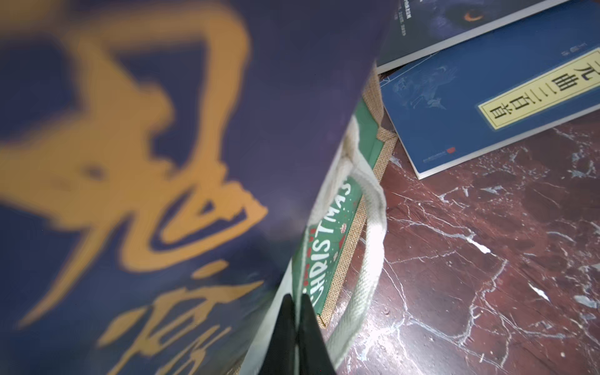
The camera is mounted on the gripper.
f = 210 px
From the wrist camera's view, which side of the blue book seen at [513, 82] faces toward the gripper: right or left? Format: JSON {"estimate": "left"}
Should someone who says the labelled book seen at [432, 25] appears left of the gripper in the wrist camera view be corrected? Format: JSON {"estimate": "yes"}
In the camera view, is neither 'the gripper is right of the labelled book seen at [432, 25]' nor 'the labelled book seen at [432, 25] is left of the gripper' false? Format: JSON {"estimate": "no"}
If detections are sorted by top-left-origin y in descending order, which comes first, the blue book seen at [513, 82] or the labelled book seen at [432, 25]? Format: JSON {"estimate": "the blue book"}
